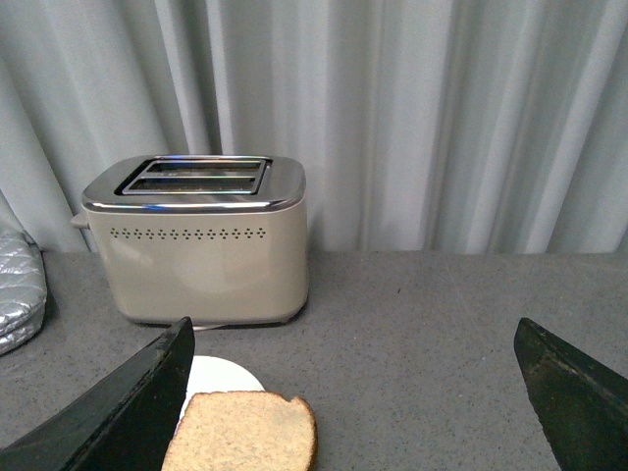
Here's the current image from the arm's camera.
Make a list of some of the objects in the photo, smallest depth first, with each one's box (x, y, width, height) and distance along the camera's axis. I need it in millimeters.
beige toaster: [73, 155, 235, 172], 428 mm
white plate: [180, 356, 84, 61], 433 mm
silver padded bag: [0, 230, 47, 124], 522 mm
gray curtain: [0, 0, 628, 253], 565 mm

